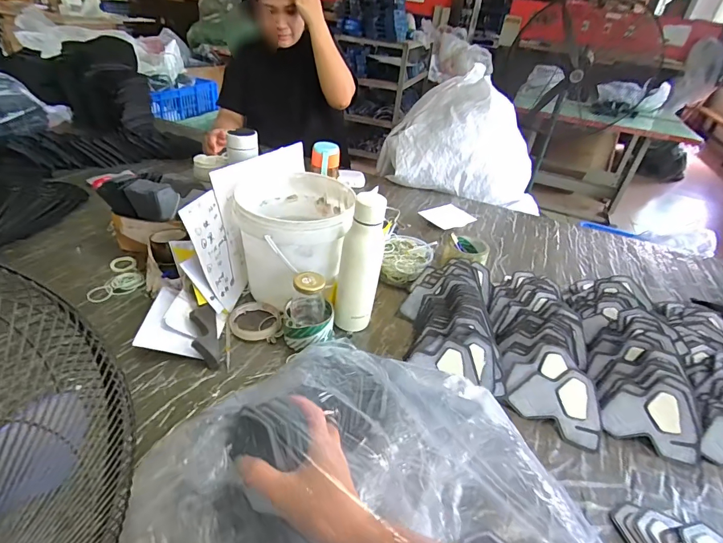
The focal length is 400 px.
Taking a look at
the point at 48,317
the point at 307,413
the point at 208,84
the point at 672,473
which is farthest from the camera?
the point at 208,84

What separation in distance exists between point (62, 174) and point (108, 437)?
3.296 feet

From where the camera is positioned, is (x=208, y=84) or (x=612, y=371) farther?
(x=208, y=84)

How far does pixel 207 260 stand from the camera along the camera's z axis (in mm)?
652

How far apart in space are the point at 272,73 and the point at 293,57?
0.323ft

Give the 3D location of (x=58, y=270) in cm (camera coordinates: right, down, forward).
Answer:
(-57.0, -0.2, 74.8)

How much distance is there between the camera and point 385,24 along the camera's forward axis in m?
2.39

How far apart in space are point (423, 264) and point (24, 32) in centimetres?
161.1

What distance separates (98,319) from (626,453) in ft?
2.76

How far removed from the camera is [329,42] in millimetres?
1133

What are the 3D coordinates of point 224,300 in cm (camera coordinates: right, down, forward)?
(-24.1, 5.2, 70.1)

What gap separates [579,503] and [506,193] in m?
0.88

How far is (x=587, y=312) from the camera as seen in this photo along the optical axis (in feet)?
2.42

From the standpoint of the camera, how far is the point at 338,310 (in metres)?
0.69

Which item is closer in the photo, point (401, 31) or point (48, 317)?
point (48, 317)

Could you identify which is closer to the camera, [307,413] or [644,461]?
[307,413]

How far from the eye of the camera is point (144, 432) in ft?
1.64

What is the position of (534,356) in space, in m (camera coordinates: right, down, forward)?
(0.268, 0.132, 0.615)

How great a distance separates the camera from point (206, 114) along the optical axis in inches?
72.17

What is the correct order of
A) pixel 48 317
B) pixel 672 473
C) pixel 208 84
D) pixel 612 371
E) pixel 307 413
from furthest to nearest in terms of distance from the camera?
pixel 208 84, pixel 612 371, pixel 672 473, pixel 307 413, pixel 48 317

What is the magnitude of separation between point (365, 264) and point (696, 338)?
576 millimetres

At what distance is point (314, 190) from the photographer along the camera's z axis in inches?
30.22

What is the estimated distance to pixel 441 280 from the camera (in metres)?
0.72
